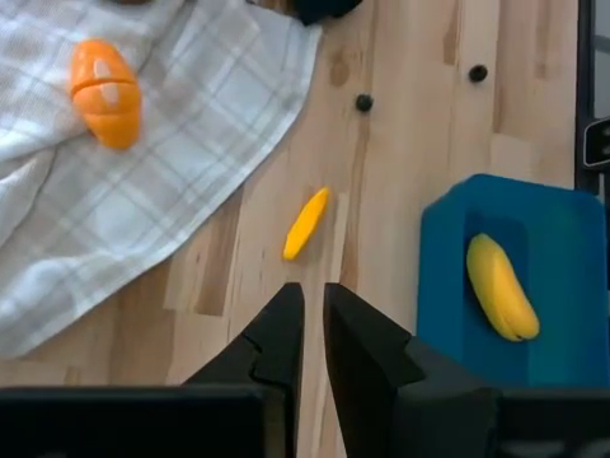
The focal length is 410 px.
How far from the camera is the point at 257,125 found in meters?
0.334

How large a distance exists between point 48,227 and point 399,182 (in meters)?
0.278

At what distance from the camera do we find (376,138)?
1.198ft

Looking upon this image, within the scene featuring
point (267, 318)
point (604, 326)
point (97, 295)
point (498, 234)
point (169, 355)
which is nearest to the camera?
point (267, 318)

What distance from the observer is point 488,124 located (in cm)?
39.9

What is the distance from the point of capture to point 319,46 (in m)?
0.363

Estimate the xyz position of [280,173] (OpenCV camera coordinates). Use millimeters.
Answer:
(-21, -45, 336)

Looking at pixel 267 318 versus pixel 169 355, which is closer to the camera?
pixel 267 318

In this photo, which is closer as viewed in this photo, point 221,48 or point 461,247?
point 461,247

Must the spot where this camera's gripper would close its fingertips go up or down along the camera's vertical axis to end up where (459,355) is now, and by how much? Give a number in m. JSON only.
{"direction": "down", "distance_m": 0.067}

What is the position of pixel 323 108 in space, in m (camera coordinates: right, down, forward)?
(0.015, -0.103, 0.355)

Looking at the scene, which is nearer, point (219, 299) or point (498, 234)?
point (219, 299)

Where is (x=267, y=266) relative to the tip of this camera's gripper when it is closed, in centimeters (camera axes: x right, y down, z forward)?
(-3.4, 0.9, 21.3)

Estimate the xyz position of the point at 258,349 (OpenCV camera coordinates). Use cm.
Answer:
(-0.8, 2.0, 6.9)

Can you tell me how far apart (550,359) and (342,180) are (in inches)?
8.98

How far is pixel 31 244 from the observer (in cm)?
27.1

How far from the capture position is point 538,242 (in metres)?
0.380

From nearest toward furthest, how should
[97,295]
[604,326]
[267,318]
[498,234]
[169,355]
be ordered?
[267,318] < [97,295] < [169,355] < [604,326] < [498,234]

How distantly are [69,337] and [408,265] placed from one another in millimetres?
268

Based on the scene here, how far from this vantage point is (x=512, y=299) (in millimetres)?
337

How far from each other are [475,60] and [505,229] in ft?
0.545

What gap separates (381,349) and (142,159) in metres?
0.274

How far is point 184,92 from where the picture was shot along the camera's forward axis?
0.321 m

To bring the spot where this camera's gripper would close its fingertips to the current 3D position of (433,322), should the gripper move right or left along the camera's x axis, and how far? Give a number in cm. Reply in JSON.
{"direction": "right", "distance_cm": 9.4}

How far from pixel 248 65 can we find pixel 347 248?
0.170m

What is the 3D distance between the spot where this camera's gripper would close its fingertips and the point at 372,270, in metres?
0.242

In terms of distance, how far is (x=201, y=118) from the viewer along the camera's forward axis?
0.323 meters
